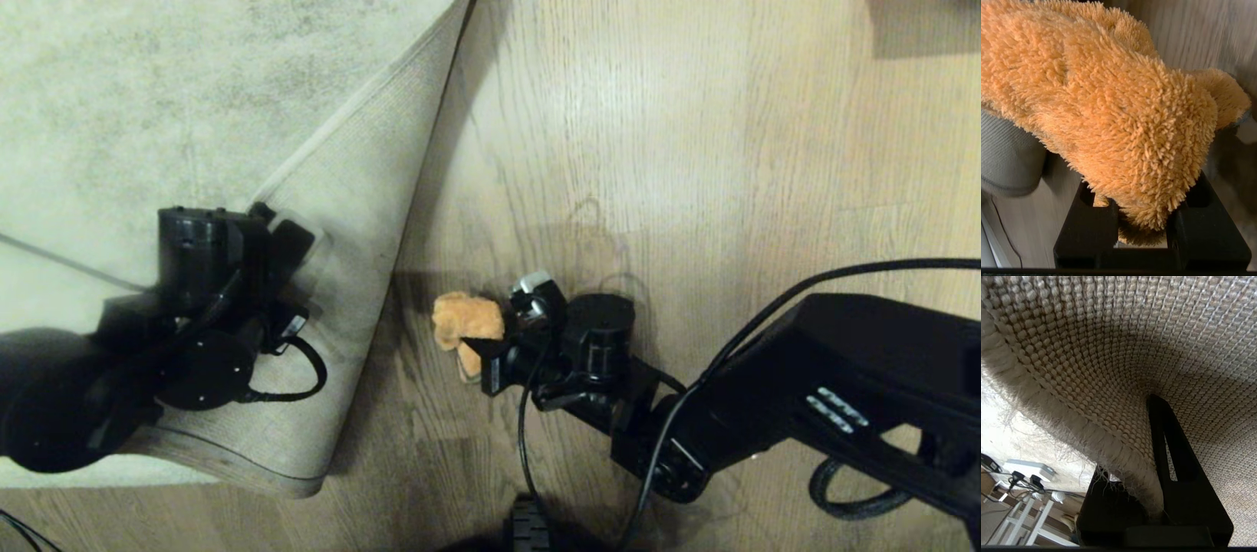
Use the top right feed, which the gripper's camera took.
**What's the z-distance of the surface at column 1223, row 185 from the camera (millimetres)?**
176 mm, roughly.

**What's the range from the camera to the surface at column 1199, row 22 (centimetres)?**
The camera is 15.3 cm from the surface at column 1199, row 22.

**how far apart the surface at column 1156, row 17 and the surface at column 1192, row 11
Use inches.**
1.2 in or so.

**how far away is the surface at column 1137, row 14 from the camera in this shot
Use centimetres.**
Depth: 18.6 cm.

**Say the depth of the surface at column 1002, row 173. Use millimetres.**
Depth: 324 mm.

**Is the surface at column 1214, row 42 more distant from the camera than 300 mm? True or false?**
false

